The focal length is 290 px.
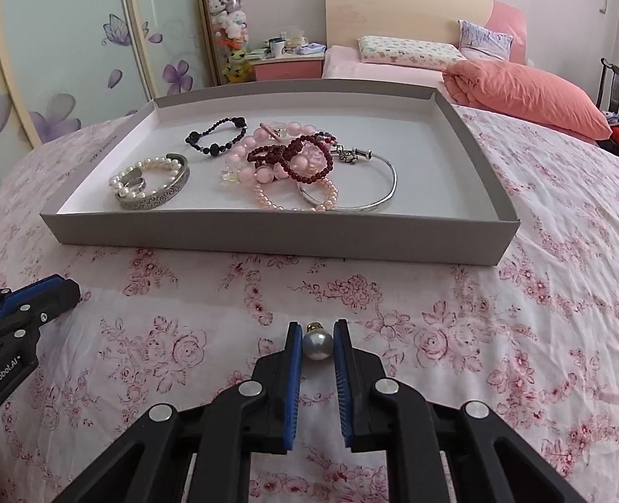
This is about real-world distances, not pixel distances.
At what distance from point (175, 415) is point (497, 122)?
1.281 ft

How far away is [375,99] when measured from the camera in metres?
0.27

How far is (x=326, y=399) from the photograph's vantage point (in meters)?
0.11

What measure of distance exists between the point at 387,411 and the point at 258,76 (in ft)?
6.62

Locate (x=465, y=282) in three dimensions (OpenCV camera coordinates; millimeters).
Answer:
(82, 16, 139)

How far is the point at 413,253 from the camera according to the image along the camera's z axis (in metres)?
0.14

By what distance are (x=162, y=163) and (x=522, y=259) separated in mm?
281

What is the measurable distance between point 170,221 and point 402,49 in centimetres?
177.2

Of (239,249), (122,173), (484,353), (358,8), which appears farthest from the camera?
(358,8)

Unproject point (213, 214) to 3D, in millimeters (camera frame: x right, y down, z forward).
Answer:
(-46, -18, 136)

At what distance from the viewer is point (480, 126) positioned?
262mm

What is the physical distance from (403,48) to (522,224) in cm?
172.0

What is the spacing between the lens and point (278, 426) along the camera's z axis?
0.217ft

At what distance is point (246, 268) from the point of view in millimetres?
155

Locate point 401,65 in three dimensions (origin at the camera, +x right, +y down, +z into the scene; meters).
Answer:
(0.505, -1.047, 1.355)

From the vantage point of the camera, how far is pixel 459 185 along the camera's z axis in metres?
0.19

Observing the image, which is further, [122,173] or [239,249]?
[122,173]

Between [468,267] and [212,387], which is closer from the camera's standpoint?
[212,387]

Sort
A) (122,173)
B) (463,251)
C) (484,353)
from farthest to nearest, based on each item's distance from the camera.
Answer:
(122,173) > (463,251) > (484,353)

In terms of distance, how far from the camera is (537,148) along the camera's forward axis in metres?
0.24

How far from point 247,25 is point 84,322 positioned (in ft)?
7.41

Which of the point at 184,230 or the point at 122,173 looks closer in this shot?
the point at 184,230

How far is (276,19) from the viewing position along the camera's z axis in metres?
1.60
